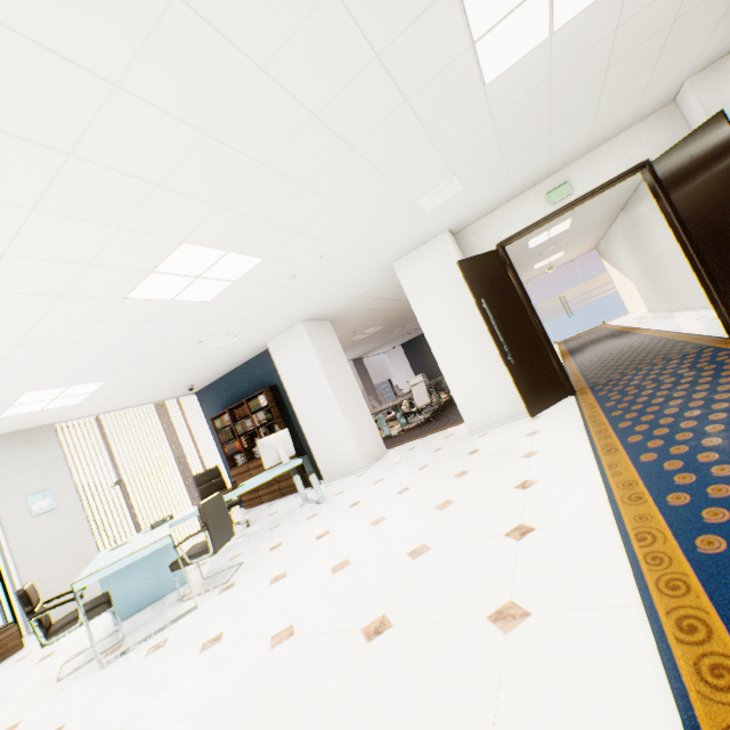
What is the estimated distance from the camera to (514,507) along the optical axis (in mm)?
2719

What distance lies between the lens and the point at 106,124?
188cm

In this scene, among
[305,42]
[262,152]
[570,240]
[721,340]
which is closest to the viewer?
[305,42]

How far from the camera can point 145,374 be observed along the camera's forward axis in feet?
19.7

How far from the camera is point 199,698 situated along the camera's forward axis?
2.10 metres

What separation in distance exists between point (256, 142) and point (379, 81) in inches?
34.7

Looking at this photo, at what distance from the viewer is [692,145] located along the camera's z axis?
420 cm

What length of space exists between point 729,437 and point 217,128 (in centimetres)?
374

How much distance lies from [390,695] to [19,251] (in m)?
3.34

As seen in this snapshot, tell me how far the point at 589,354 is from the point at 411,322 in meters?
5.88

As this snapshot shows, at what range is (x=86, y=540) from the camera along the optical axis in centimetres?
615

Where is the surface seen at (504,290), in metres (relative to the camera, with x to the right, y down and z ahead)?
(2.08, -1.11, 5.43)

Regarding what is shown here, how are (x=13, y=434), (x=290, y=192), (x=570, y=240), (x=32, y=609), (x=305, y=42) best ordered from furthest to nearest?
(x=570, y=240) > (x=13, y=434) > (x=32, y=609) > (x=290, y=192) > (x=305, y=42)

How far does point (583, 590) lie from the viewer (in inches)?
64.9

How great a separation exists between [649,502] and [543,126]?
12.0ft

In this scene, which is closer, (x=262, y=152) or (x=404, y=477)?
(x=262, y=152)

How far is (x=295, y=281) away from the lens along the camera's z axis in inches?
194

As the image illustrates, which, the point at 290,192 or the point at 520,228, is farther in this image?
the point at 520,228

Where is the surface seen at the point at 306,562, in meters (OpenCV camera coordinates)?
(-0.55, 1.86, 3.44)

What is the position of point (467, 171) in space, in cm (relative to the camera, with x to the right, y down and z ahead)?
(112, -212, 400)

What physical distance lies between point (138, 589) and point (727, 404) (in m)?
6.09

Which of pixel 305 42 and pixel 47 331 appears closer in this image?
pixel 305 42

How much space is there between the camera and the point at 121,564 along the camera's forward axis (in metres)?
3.33
